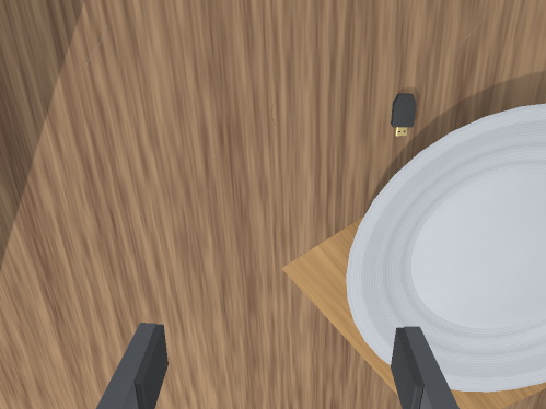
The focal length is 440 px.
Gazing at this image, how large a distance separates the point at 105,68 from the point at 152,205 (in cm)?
10.3

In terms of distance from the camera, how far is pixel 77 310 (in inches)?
14.95

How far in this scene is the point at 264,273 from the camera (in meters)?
0.364

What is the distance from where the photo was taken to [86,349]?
40.1cm

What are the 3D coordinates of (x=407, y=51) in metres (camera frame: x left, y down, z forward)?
(-0.089, -0.100, 0.281)

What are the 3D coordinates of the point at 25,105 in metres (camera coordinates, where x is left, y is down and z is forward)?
(0.167, -0.067, 0.297)

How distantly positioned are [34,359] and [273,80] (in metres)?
0.328

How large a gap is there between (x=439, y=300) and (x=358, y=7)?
245 millimetres

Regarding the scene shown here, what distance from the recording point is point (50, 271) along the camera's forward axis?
0.361 metres

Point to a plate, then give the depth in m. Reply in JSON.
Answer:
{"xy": [520, 244], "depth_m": 0.346}

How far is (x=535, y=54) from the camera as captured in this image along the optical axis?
0.282 metres

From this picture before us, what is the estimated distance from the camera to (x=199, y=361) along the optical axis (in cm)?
40.8

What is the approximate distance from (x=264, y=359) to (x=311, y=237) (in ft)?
0.441

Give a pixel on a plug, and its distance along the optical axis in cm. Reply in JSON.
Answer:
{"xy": [403, 113], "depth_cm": 29.4}

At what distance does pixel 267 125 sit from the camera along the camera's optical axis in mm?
304

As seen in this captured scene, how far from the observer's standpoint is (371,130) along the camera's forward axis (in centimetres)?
30.6
